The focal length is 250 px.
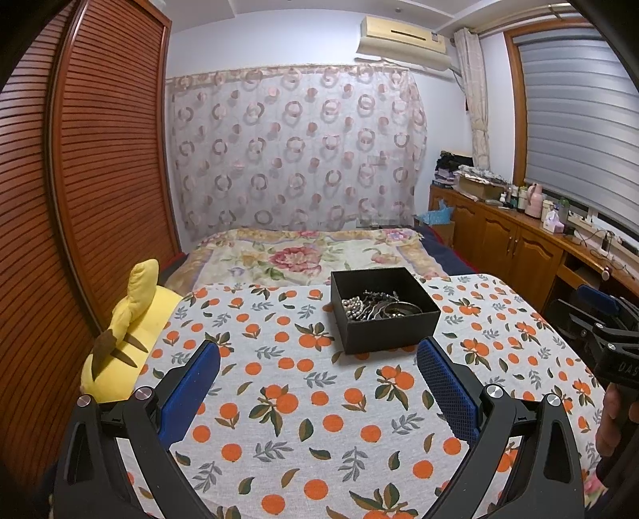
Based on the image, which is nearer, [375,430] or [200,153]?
[375,430]

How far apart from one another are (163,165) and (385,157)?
1.776 meters

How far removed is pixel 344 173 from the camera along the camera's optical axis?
6.693ft

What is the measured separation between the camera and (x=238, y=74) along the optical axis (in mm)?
1501

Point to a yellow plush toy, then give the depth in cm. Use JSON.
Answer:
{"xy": [126, 331], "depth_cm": 39.1}

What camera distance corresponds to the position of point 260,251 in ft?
4.235

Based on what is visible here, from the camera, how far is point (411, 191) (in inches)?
83.71

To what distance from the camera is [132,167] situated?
732 mm

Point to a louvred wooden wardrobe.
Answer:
(60, 199)

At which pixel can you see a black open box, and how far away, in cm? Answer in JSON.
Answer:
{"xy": [385, 309], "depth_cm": 35.7}

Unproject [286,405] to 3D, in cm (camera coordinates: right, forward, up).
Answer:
(-3.6, 23.8, -14.5)

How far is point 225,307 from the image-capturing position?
399 millimetres

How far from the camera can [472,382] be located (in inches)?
2.75

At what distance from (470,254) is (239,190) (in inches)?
78.76

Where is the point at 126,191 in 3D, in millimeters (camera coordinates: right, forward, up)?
(-764, 711, 318)

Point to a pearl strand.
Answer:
(352, 306)

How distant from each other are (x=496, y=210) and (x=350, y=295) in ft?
5.119

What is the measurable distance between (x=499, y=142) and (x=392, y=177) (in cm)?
110.9

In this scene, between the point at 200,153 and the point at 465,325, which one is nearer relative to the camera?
the point at 465,325

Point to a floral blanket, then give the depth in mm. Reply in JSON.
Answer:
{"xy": [308, 255], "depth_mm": 1250}

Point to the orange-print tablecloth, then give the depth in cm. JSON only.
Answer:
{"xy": [304, 403], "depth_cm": 24.2}

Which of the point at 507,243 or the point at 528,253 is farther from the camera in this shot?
the point at 507,243

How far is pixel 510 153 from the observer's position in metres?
1.415
